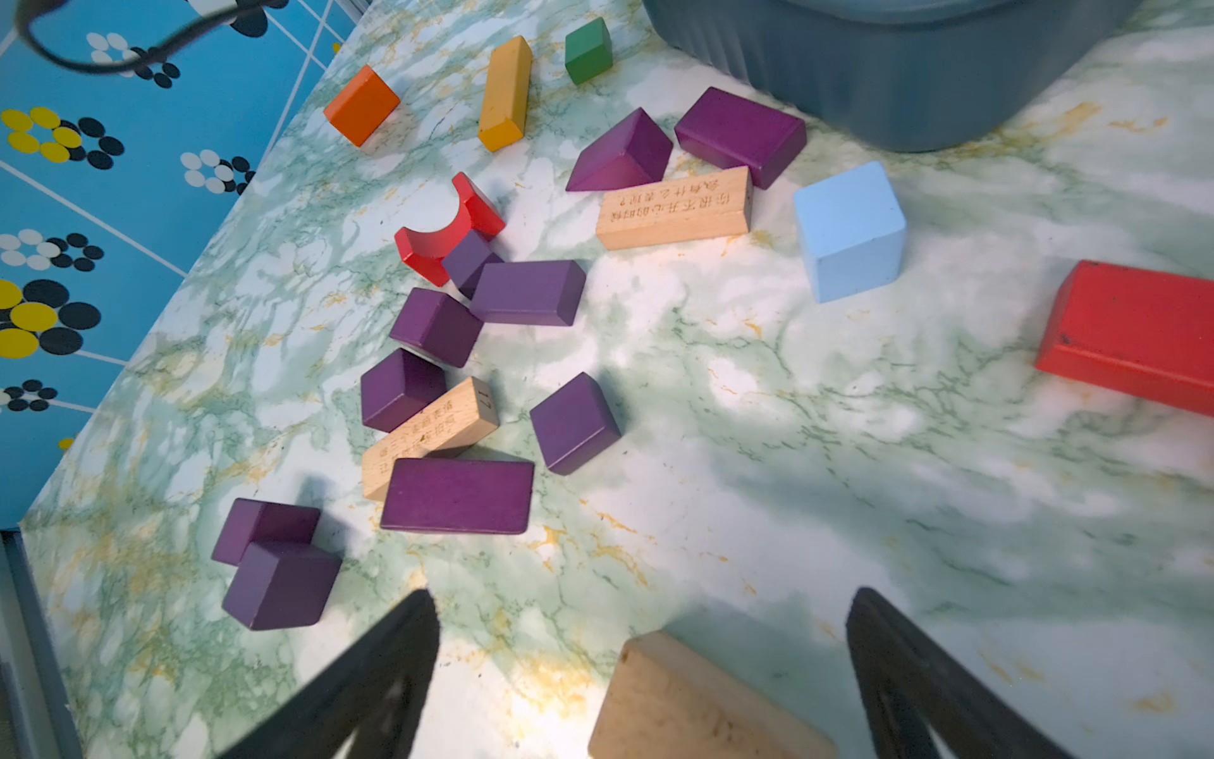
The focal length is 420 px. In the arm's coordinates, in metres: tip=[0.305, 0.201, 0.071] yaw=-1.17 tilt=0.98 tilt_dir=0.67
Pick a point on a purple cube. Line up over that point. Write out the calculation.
Purple cube: pixel (575, 425)
Where the gripper would land: (699, 608)
Offset right in the picture ≈ -0.045 m
Offset up in the picture ≈ 0.063 m
Picture right, in the arm's axes = (cos(yaw), sin(yaw)) = (cos(-1.17), sin(-1.17)) = (0.390, -0.921)
Picture up, in the arm's axes = (-sin(yaw), cos(yaw)) = (0.921, 0.390)
Move = offset right × picture right + offset up × picture up = -0.045 × (0.390, -0.921) + 0.063 × (0.921, 0.390) = (0.040, 0.066) m
Goal = tip + move = (0.305, 0.201) + (0.040, 0.066) = (0.345, 0.267) m
Length of the move = √(0.040² + 0.066²) = 0.077 m
Lined up already (within 0.02 m)? 0.077 ≥ 0.02, so no
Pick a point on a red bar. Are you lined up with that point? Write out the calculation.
Red bar: pixel (1127, 338)
Where the gripper would land: (699, 608)
Offset right in the picture ≈ 0.129 m
Offset up in the picture ≈ 0.064 m
Picture right, in the arm's axes = (cos(yaw), sin(yaw)) = (cos(-1.17), sin(-1.17)) = (0.390, -0.921)
Picture up, in the arm's axes = (-sin(yaw), cos(yaw)) = (0.921, 0.390)
Move = offset right × picture right + offset up × picture up = 0.129 × (0.390, -0.921) + 0.064 × (0.921, 0.390) = (0.109, -0.094) m
Goal = tip + move = (0.305, 0.201) + (0.109, -0.094) = (0.414, 0.107) m
Length of the move = √(0.109² + (-0.094)²) = 0.144 m
Lined up (within 0.02 m)? 0.144 ≥ 0.02, so no
